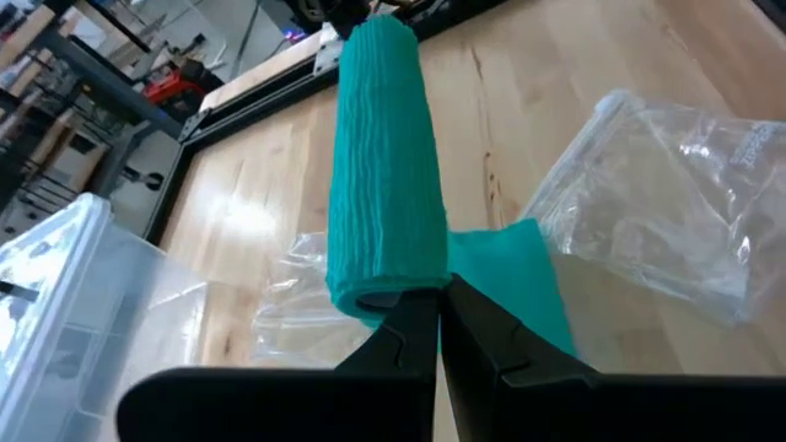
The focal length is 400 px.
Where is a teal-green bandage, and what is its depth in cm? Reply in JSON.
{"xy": [386, 219], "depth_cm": 10.5}
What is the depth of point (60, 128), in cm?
217.1
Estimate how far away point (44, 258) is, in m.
0.368
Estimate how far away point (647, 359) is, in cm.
23.4
